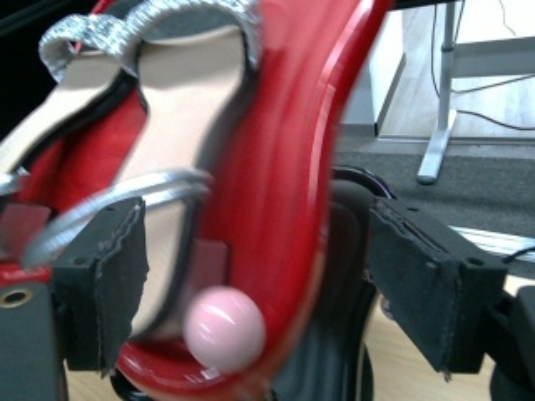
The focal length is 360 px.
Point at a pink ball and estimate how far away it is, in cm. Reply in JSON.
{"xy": [224, 328], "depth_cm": 14.0}
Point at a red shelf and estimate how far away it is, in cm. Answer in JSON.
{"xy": [290, 167], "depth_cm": 18.4}
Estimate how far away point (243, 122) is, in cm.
20.8
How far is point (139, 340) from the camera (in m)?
0.167
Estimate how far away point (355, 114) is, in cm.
178.6
